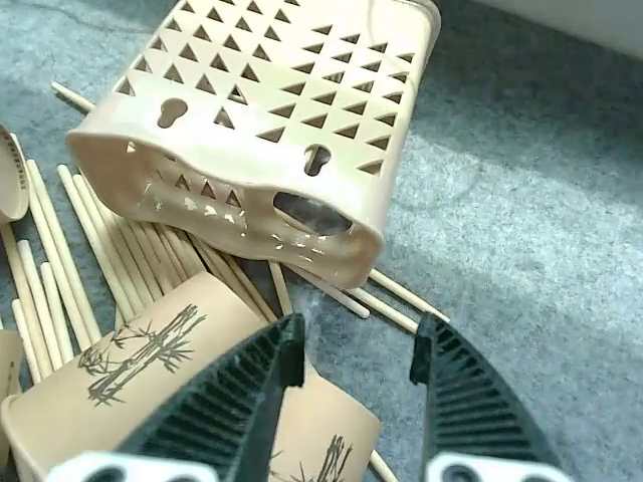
Please report how much more distance separates the camera from the spot at pixel column 3, row 219 than from the spot at pixel column 466, row 355. Give it in centimeters. No need to be exact. approx. 12 centimetres
Please report how much more distance separates the camera from the spot at pixel column 391, row 207 than from the spot at pixel column 463, row 428. Give it in centimeters. No need to be exact. approx. 20 centimetres
Please report how much more distance separates the camera from the spot at pixel column 219, row 237 than from the spot at pixel column 197, row 119. Give it in centimeters. No need to be exact. approx. 6 centimetres
Let me know whether the spot at pixel column 602, row 328 is farther from the camera than 40 centimetres. no
